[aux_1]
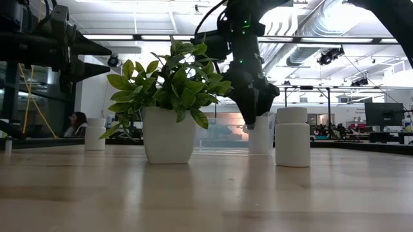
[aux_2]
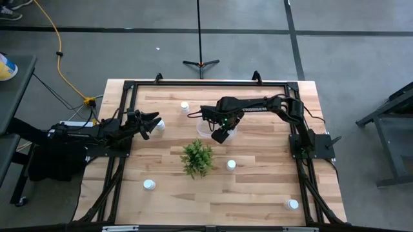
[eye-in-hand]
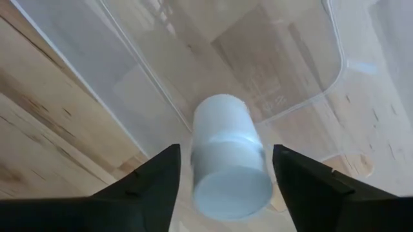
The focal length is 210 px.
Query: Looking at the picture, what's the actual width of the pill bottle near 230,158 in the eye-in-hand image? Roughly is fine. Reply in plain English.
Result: It's about 4 centimeters across.
